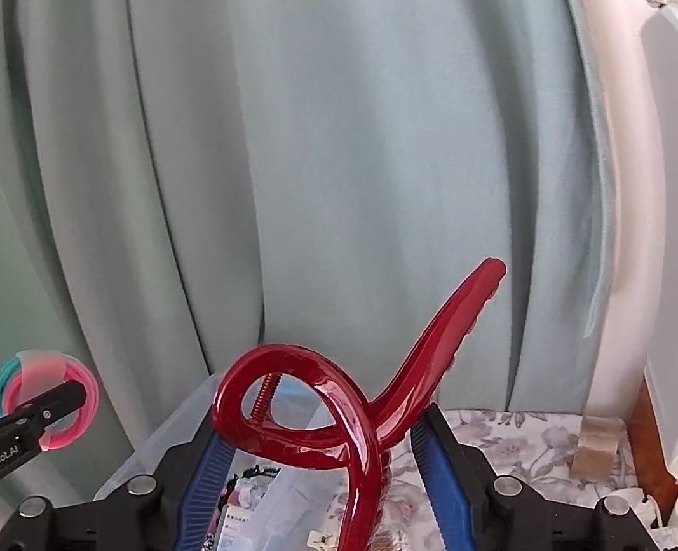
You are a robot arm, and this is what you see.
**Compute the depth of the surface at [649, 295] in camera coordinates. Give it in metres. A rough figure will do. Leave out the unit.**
0.42

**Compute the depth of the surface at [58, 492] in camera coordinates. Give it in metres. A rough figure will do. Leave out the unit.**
0.34

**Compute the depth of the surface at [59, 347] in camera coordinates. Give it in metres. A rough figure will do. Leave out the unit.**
0.44

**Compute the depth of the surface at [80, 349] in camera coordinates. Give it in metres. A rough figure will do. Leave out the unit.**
0.47

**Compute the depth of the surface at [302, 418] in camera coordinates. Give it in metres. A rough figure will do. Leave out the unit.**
0.53

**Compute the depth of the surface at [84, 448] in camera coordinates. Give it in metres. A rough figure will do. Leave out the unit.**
0.47

